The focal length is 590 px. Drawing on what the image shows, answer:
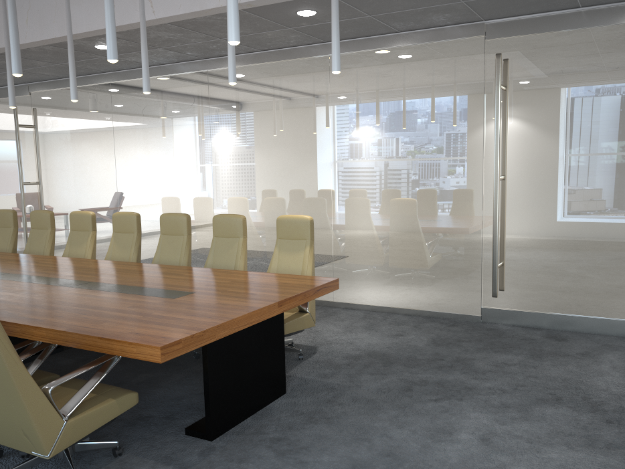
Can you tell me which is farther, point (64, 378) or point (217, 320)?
point (217, 320)

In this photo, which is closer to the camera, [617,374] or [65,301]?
[65,301]

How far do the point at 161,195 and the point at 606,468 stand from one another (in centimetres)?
743

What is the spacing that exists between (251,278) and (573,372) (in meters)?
3.06

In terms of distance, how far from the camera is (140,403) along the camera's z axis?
488cm

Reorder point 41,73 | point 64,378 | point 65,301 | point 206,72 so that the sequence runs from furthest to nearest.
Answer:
point 41,73 → point 206,72 → point 65,301 → point 64,378

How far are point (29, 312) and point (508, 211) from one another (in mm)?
5106

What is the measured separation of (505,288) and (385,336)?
5.21 feet

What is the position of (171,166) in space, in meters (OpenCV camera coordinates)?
(-2.19, -1.05, 9.24)

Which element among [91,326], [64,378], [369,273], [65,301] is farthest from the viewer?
[369,273]

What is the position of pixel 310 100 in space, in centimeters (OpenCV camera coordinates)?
(-2, -178, 794)

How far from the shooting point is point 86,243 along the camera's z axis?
303 inches

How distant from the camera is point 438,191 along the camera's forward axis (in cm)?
723

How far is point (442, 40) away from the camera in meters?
6.99

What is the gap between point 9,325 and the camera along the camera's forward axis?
13.4ft

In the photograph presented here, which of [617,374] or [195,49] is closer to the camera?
[617,374]

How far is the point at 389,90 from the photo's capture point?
24.3 ft

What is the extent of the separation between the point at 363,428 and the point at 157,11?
468cm

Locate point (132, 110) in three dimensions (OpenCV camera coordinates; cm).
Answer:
(-286, -197, 951)

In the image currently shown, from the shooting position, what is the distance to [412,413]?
14.9ft

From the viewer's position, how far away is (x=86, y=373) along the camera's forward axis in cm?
564

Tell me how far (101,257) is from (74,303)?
5917 mm

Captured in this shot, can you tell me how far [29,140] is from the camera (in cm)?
1080
